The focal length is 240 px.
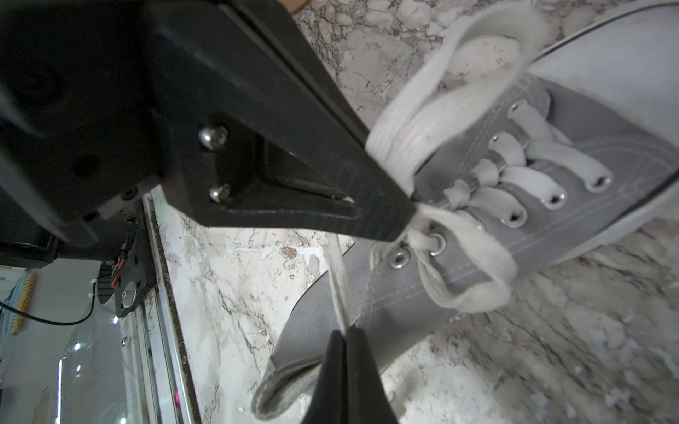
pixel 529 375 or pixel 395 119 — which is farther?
pixel 529 375

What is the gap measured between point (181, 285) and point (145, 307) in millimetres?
65

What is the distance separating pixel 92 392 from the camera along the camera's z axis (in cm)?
29.7

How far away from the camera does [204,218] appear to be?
0.083 m

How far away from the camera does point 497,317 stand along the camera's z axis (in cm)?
13.0

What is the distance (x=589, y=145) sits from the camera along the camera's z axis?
0.304ft

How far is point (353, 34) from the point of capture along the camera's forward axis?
0.235 m

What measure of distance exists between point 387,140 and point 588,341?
0.138m

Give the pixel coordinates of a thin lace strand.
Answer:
(337, 279)

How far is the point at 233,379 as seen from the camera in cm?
20.5

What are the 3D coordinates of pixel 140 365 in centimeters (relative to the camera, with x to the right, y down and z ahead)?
(-22.2, 16.1, 26.3)

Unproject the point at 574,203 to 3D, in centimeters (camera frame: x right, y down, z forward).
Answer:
(9.1, -0.2, 9.3)

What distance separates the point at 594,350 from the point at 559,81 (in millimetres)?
117

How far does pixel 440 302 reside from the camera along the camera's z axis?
9.4 cm

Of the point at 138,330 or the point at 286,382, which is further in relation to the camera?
the point at 138,330

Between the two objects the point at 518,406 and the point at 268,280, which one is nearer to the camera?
the point at 518,406

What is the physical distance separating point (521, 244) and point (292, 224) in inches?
3.55

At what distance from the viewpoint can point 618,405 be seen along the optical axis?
103 millimetres
